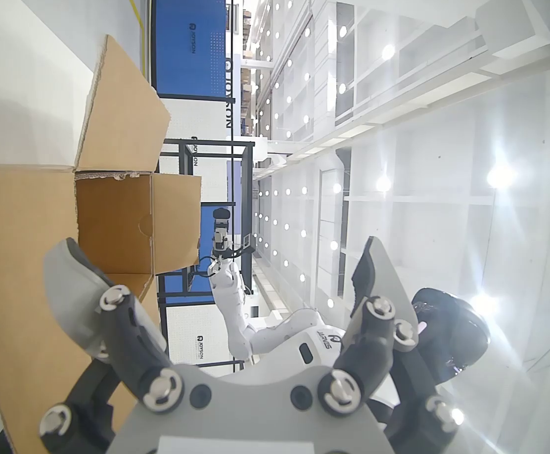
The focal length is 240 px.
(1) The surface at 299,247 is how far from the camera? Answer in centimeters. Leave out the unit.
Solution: 725.0
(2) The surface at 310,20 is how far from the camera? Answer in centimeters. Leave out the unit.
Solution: 545.2
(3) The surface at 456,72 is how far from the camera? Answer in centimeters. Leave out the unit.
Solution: 372.1
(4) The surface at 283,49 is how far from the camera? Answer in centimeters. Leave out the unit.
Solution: 612.0
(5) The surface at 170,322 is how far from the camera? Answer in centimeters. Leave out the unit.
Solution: 328.1
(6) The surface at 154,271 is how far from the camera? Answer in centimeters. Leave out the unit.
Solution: 51.4
